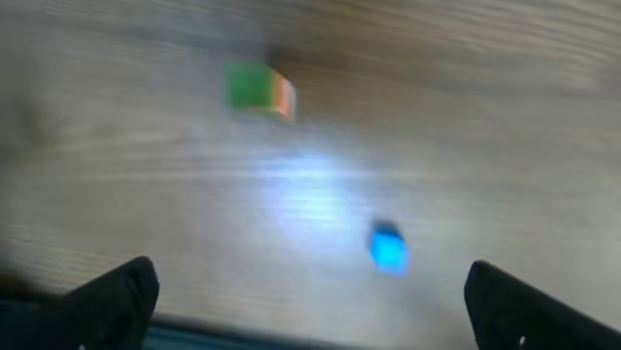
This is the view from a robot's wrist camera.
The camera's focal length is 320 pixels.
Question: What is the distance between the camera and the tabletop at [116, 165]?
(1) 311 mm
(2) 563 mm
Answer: 1

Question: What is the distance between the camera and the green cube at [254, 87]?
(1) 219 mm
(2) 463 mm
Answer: 1

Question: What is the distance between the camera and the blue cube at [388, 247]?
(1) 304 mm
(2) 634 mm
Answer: 1

